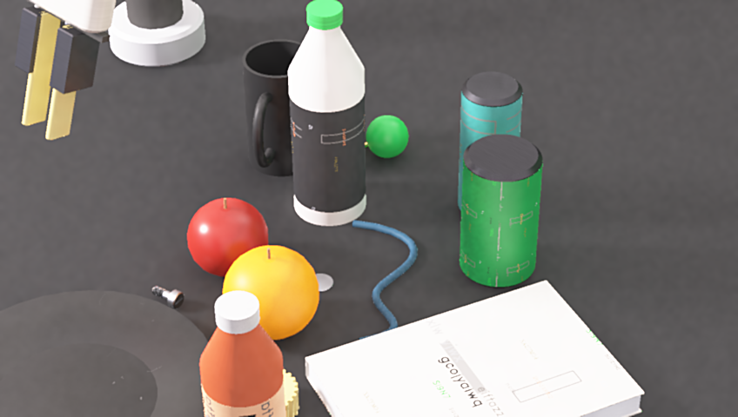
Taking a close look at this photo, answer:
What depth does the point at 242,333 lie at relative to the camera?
3.548ft

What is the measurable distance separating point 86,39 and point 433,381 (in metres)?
0.38

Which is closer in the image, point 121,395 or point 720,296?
point 121,395

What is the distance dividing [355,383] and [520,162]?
230mm

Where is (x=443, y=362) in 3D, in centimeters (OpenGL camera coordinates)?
(5.9, -12.3, -125.8)

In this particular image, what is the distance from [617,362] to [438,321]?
0.15 m

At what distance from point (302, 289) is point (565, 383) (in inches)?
8.79

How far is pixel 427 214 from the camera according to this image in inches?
56.96

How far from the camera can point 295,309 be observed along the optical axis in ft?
4.18

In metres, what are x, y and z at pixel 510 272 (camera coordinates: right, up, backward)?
(0.121, -0.055, -1.348)

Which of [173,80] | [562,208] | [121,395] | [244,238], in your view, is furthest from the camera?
[173,80]

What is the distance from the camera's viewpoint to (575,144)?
1533 mm

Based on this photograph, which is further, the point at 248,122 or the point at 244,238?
the point at 248,122

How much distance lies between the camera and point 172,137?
154.8cm

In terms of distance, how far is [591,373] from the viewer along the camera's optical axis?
4.088 ft

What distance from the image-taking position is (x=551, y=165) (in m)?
1.51

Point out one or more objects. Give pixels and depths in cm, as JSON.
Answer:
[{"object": "bolt", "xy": [171, 297], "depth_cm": 133.6}]

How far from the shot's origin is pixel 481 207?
131.1 centimetres
